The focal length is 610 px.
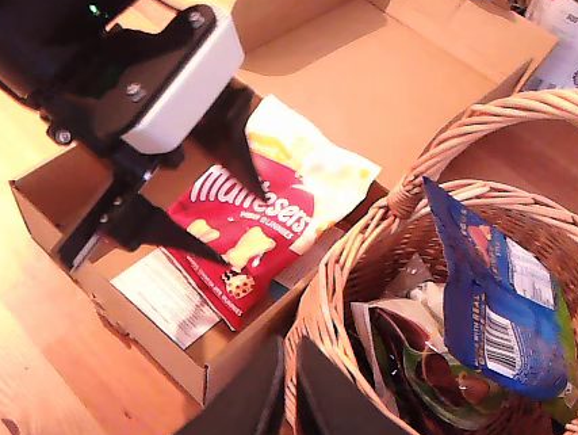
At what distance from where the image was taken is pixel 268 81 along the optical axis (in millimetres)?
528

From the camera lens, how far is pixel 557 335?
1.162 ft

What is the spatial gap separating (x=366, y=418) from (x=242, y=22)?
1.567 feet

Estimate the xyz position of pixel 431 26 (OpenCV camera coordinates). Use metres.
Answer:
(0.140, -0.188, 0.610)

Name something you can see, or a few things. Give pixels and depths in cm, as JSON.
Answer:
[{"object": "paper slip", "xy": [167, 297], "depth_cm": 46.1}, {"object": "green-and-white bag", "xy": [427, 365], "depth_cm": 37.6}]

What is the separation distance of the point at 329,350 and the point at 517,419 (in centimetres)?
15.6

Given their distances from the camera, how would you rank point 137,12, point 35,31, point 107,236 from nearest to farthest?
point 35,31, point 107,236, point 137,12

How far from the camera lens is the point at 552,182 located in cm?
58.8

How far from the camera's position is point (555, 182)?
0.59m

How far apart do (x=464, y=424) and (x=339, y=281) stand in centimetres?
12.3

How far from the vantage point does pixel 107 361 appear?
430mm

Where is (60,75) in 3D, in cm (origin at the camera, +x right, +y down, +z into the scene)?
(-10.5, -6.5, 28.0)

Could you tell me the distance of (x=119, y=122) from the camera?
267 millimetres

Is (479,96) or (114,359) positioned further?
(479,96)

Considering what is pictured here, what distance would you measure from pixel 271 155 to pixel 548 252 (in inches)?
8.36

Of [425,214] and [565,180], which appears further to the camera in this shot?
[565,180]

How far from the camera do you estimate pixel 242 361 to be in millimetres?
392

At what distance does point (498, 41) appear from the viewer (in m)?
0.59
